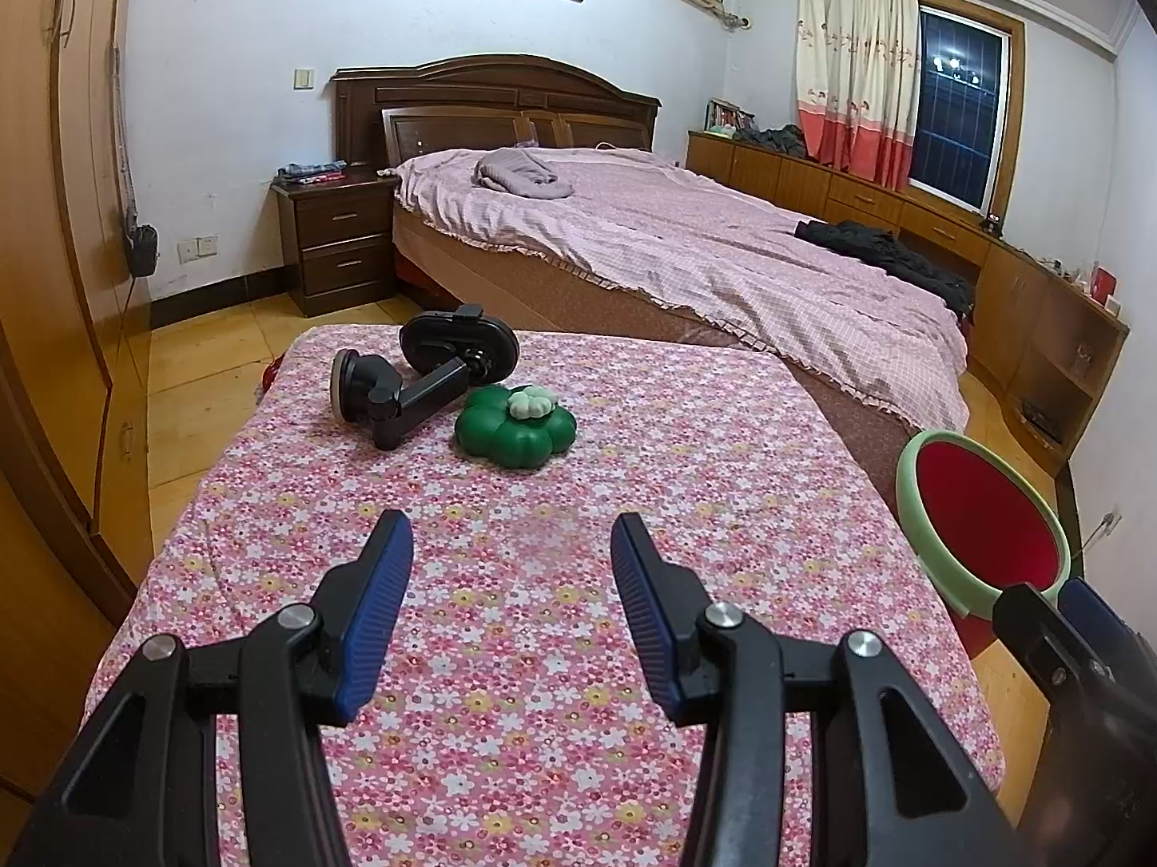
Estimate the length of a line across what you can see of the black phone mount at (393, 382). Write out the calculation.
Real span ~ 16.3 cm
Endpoints: (338, 418), (495, 318)
Span in pixels = sqrt((495 - 338)**2 + (418 - 318)**2) = 186 px
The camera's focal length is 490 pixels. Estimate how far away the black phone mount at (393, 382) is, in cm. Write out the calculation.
Distance from the camera = focal length * real span / span in pixels = 490 * 16.3 / 186 = 42.9 cm
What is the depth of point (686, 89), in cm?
293.7
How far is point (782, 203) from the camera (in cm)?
278.9
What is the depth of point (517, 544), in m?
0.311
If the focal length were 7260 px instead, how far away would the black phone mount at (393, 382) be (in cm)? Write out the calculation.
Distance from the camera = focal length * real span / span in pixels = 7260 * 16.3 / 186 = 636.2 cm
